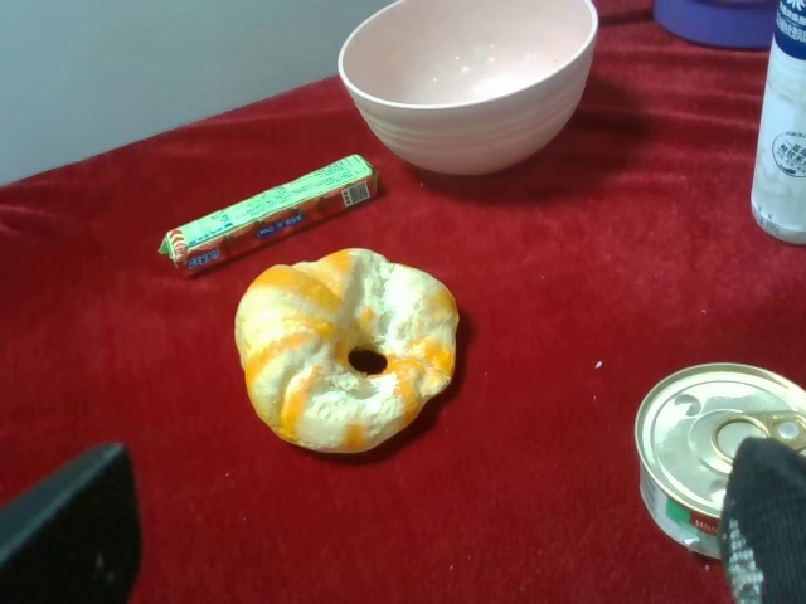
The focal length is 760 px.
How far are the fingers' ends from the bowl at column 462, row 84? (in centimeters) 42.7 cm
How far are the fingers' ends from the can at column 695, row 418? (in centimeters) 18.5 cm
